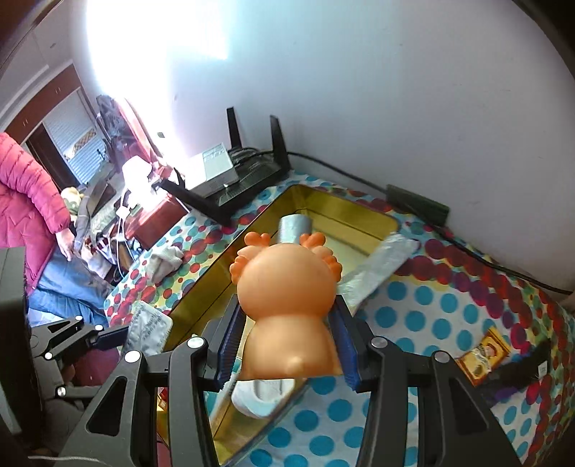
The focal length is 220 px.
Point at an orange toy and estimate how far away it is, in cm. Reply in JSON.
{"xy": [286, 282], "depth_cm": 9.8}
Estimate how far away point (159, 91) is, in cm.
54.2
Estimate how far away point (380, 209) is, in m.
0.30
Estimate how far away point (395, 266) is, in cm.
17.9
